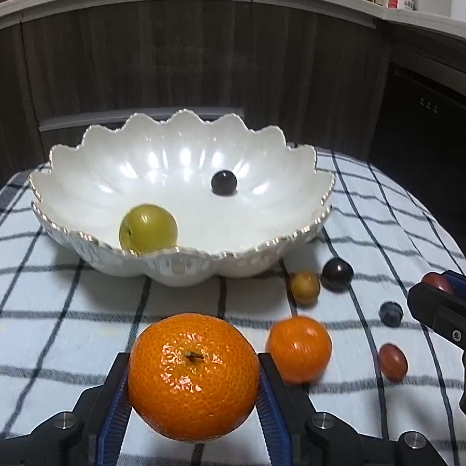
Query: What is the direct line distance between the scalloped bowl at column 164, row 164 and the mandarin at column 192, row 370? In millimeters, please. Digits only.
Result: 334
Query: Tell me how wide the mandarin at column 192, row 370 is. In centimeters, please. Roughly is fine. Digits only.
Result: 4
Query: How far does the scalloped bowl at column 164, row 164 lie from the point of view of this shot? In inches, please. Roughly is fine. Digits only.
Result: 15
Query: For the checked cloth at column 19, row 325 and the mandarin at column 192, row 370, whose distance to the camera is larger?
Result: checked cloth
